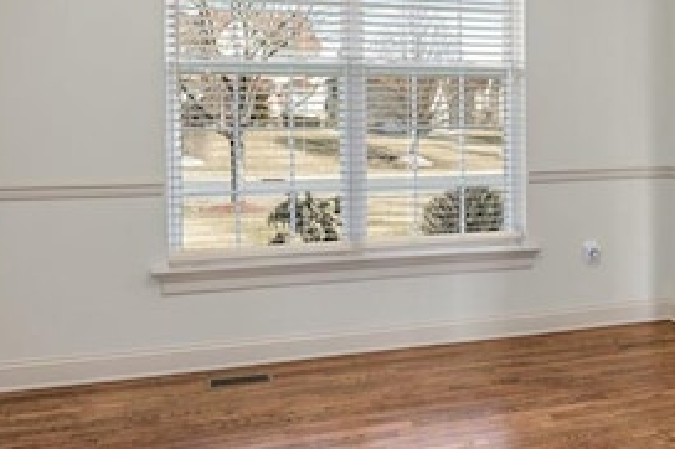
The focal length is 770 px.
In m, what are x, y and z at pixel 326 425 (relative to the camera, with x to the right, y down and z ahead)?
(-0.02, 0.74, 3.06)

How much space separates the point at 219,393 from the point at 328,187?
1014 mm

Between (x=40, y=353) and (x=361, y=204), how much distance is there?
59.3 inches

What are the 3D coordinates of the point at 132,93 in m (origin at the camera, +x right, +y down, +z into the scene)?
(-0.88, -0.59, 3.48)

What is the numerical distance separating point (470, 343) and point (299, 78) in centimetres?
158

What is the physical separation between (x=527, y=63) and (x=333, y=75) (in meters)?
1.01

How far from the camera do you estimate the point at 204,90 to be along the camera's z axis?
3.56m

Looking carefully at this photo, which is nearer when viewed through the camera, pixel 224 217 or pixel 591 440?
pixel 591 440

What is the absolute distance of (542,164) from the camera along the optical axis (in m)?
3.91

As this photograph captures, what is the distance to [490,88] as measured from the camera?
12.6 ft

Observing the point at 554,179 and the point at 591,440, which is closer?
the point at 591,440

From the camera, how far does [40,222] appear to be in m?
3.51

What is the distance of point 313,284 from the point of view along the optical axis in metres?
3.79

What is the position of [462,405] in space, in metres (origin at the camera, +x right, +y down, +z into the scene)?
(0.52, 0.71, 3.16)

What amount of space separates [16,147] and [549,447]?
246cm

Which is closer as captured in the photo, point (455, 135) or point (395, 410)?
point (395, 410)

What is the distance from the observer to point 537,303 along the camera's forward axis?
4028 mm

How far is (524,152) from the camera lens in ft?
12.7

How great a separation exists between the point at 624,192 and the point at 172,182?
92.1 inches

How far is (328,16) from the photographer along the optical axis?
360cm

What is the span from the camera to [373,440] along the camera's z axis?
2.90 metres
